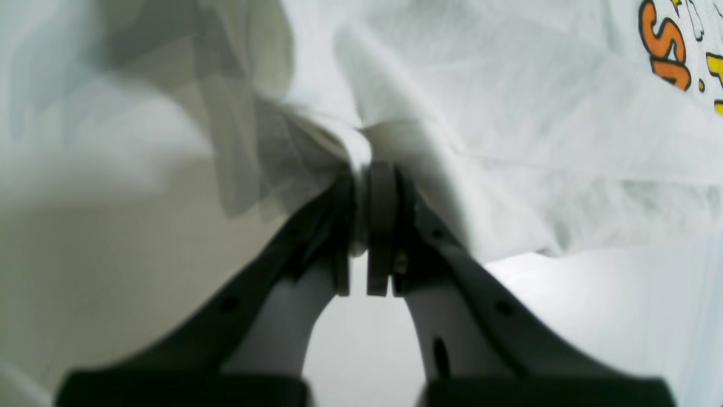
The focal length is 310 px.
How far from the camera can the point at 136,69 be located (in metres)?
0.113

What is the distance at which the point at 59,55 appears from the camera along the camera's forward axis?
102 mm

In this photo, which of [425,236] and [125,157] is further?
[125,157]

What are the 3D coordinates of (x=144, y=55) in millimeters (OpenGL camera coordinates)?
(-83, 57, -114)

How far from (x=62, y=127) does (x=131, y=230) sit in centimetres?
4.1

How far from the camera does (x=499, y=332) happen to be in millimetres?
56

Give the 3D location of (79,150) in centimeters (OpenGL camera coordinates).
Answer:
(-10.0, 1.9, -10.5)

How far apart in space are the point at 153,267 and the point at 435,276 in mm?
103

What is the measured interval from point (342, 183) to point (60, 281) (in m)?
0.102

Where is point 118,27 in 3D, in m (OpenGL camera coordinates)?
(-0.090, 0.064, -0.109)

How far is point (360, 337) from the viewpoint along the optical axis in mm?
143

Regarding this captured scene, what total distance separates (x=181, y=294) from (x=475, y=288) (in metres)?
0.108

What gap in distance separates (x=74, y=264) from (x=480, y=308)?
0.430 ft

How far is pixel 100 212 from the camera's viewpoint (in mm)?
107

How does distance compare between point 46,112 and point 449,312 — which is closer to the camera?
point 449,312

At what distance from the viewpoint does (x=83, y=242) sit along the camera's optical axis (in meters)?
0.105

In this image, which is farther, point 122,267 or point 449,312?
point 122,267

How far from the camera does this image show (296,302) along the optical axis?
3.08 inches

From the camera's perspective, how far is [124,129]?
0.111m

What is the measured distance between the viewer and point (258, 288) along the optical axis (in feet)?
0.212

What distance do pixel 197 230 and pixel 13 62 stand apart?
79 mm
